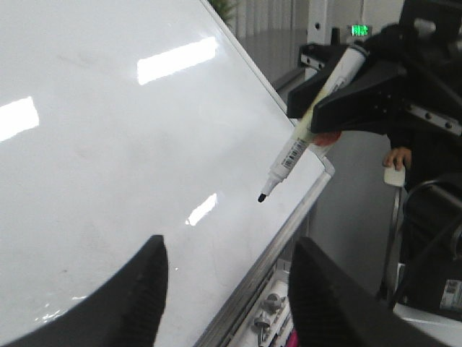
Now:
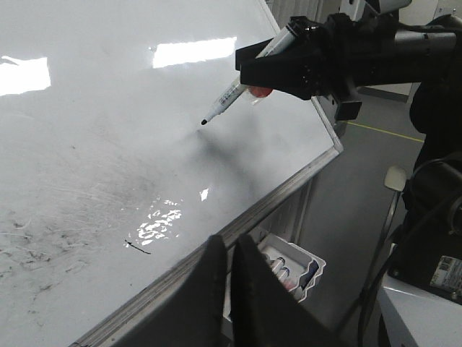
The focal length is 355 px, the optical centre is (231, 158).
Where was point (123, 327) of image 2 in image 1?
out of view
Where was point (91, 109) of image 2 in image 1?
[77, 223]
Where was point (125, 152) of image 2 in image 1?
[116, 256]
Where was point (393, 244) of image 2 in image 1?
[400, 264]
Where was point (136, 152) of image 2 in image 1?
[127, 252]
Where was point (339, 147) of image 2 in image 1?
[331, 170]
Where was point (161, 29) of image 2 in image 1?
[135, 110]
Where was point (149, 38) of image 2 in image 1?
[124, 125]
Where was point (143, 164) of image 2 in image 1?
hidden
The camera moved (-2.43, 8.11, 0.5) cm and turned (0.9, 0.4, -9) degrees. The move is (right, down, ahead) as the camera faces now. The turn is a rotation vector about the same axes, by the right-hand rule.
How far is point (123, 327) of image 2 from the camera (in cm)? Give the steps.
In image 1: out of view, so can't triangulate
Depth ~ 25.2 cm
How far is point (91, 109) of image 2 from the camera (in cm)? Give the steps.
In image 1: (77, 223)
Lens distortion: small
Corrected for the turn = (77, 223) rotated by (-0.9, -0.4, 9) degrees = (65, 204)
Disparity in y = 204 - 109 = 95 px
Pixels from centre = 204 - 158 = 46 px
Depth = (focal length * move down - pixels from centre * move ahead) / disparity = (355 * 8.11 - 46 * 0.5) / 95 = (2879.05 - 23) / 95 = 2856.05 / 95 = 30.1 cm
